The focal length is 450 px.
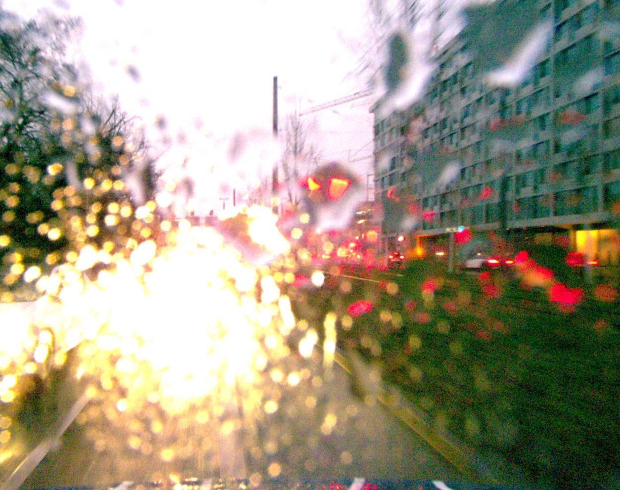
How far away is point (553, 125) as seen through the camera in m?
53.0

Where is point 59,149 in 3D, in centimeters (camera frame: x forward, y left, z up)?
(2225, 1366, 523)

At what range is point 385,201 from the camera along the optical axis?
39.4 metres

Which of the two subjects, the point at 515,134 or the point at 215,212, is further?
the point at 215,212

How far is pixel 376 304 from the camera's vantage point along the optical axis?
43.9 feet

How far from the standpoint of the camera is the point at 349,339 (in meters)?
7.67

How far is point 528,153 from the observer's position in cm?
5673

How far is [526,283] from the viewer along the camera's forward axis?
2220 cm

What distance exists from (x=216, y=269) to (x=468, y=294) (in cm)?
833

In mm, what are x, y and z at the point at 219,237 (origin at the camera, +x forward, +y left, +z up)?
(14052, 2971, 241)

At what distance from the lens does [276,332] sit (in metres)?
9.07

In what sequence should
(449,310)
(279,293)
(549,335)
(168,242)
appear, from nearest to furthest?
1. (549,335)
2. (449,310)
3. (279,293)
4. (168,242)

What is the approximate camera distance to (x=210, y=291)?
15217 mm

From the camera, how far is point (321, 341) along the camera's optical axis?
7551mm

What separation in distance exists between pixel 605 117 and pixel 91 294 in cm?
5079

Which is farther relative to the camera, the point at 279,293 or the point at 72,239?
the point at 72,239

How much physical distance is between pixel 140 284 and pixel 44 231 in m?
8.34

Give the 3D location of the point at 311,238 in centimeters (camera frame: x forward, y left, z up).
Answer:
(6876, 49, 95)

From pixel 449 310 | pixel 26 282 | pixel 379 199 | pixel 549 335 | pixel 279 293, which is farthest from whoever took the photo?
pixel 379 199

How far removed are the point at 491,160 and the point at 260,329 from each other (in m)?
60.9

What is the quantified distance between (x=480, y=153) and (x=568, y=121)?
47.7ft

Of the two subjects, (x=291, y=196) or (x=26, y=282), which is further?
(x=291, y=196)

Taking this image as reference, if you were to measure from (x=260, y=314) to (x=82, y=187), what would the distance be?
1866 centimetres
